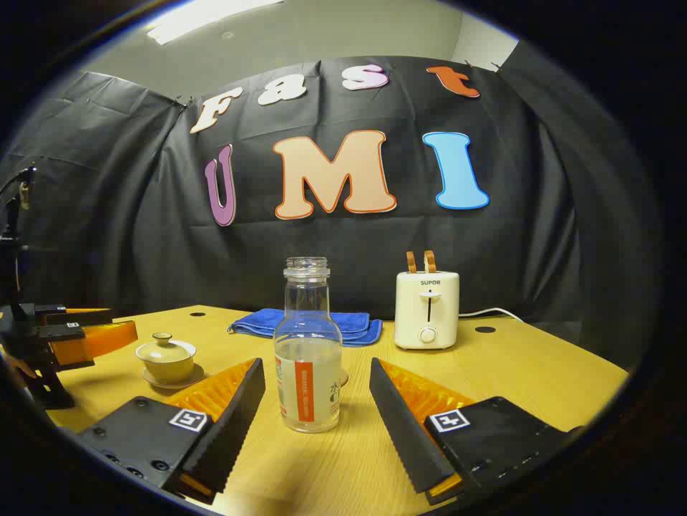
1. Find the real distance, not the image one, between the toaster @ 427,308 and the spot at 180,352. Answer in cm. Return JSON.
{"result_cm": 38.9}
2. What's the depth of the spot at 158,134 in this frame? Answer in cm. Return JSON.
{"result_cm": 72.7}
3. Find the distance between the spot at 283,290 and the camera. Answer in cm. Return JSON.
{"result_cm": 67.8}
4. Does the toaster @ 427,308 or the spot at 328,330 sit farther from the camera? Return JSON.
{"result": "toaster @ 427,308"}
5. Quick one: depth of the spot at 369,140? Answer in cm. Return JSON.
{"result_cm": 59.0}
